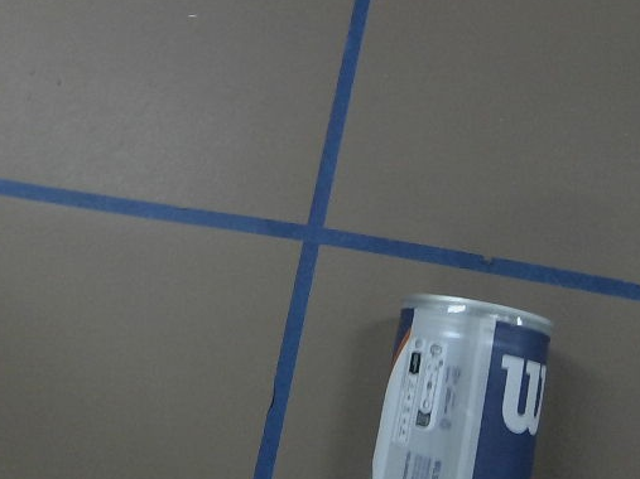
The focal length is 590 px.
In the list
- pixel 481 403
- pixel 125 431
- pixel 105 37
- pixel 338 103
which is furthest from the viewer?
pixel 105 37

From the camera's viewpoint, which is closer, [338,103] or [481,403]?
[481,403]

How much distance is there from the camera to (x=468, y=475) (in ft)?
0.795

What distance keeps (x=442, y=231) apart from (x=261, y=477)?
0.551 feet

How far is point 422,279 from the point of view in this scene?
32.8cm

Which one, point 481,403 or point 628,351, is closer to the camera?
point 481,403

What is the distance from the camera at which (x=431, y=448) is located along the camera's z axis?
248mm

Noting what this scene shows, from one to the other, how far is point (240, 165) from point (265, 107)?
0.040m

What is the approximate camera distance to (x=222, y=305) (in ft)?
1.116

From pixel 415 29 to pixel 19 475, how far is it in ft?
1.143

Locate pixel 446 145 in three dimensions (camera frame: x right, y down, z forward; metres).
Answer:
(0.075, -0.056, 0.343)

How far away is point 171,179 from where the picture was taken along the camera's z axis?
0.360m

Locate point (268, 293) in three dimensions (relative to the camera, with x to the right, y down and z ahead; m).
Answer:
(-0.030, 0.031, 0.338)

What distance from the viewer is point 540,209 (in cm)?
32.8

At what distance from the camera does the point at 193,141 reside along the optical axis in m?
0.363

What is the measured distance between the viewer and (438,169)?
13.40 inches

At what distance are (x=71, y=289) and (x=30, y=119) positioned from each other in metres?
0.115

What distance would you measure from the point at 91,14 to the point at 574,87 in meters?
0.311

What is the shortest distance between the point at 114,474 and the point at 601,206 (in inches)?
12.22

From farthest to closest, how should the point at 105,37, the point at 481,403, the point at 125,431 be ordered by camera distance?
the point at 105,37, the point at 125,431, the point at 481,403

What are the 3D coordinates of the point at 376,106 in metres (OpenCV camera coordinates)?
(0.034, -0.081, 0.353)

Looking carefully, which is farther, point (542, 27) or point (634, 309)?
point (542, 27)

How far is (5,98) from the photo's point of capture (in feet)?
1.266
